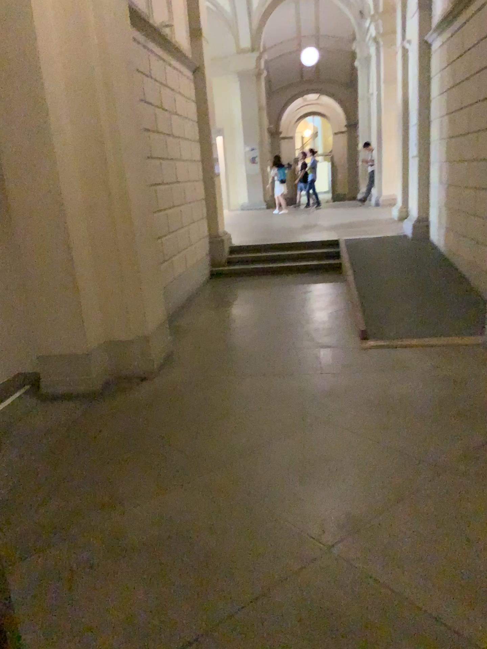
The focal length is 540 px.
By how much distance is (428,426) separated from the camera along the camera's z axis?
312 cm

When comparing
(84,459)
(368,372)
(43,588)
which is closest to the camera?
(43,588)

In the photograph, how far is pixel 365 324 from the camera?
493cm

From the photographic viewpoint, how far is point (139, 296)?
165 inches

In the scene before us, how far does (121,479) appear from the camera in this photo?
2.82 m

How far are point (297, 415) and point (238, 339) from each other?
5.50 ft

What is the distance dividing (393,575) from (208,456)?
49.4 inches

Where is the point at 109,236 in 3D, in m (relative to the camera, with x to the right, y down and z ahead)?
(-0.99, -0.61, 3.99)

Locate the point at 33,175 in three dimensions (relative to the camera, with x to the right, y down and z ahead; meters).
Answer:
(-1.40, -0.95, 3.60)

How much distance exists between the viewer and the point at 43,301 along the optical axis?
3.96 metres

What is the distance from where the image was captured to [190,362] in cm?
450

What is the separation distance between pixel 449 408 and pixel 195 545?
6.09ft

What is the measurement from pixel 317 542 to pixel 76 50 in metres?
3.34

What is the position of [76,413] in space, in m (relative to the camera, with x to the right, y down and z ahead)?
(-1.14, 0.66, 3.70)

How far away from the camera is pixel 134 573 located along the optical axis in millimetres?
2131

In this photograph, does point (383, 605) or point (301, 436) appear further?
point (301, 436)

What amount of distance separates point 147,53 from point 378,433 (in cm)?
354

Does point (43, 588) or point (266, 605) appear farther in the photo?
point (43, 588)

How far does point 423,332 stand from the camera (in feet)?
15.5

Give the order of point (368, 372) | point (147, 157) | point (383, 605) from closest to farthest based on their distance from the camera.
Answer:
point (383, 605)
point (368, 372)
point (147, 157)

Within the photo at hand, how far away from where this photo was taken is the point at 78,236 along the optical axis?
375cm

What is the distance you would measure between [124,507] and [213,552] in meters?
0.57

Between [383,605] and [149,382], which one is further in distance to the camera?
[149,382]
